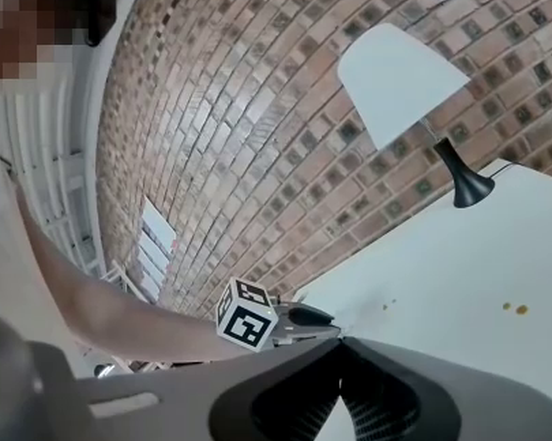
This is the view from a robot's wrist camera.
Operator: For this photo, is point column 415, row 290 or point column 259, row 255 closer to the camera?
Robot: Point column 415, row 290
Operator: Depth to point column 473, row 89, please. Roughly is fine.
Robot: About 285 mm
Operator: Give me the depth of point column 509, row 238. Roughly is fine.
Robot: About 150 mm
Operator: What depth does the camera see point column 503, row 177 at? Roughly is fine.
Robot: About 234 mm
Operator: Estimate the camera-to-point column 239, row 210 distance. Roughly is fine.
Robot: About 811 mm
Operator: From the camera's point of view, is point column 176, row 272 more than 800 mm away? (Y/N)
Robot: Y
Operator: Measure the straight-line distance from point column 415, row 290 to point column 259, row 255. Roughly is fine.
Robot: About 663 mm
